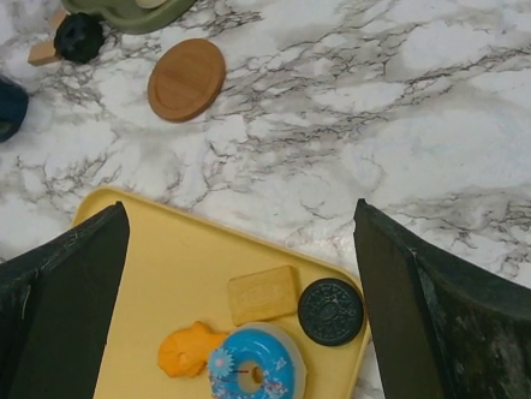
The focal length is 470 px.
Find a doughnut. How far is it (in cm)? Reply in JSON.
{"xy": [257, 371], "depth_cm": 32.7}
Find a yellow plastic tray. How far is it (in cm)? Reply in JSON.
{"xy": [182, 261], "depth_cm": 40.7}
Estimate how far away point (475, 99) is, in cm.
34.2
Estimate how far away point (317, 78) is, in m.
0.409
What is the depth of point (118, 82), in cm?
52.5
